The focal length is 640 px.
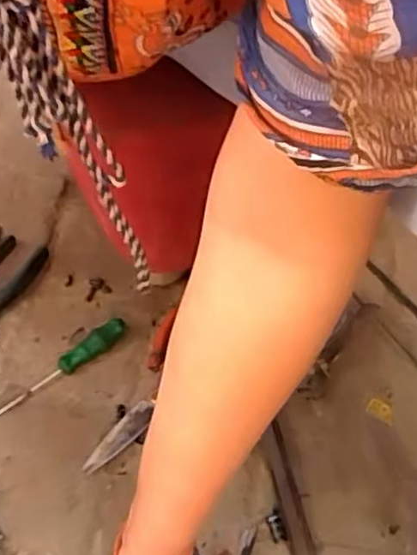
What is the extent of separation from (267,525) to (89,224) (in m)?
0.378

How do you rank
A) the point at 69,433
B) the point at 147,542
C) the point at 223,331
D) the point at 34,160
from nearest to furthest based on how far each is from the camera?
1. the point at 223,331
2. the point at 147,542
3. the point at 69,433
4. the point at 34,160

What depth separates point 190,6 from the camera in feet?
0.909

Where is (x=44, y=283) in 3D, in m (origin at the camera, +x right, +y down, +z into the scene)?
(-0.165, 0.007, 0.675)

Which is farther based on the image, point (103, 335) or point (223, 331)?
point (103, 335)

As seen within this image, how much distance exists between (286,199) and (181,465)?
163 mm

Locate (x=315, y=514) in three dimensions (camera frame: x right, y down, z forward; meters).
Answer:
(0.087, 0.193, 0.512)

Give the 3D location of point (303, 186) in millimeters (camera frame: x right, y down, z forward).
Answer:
(39, -37, 259)

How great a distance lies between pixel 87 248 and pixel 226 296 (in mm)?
413

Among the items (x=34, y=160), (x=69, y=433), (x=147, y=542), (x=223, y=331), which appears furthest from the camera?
(x=34, y=160)

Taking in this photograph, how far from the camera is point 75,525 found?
51.9 centimetres

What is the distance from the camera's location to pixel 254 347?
306mm

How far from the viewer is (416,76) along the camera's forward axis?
20.1 cm

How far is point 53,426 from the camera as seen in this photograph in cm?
57.8

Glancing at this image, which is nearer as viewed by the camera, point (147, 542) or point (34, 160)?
point (147, 542)

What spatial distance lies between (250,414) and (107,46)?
0.184m

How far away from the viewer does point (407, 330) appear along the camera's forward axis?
0.621m

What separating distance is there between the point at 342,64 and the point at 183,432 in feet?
0.708

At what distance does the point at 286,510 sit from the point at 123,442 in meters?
0.151

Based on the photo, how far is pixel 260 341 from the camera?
30.4 cm

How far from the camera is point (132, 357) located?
2.024 ft

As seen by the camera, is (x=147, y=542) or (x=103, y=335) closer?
(x=147, y=542)

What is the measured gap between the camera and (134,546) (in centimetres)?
38.5
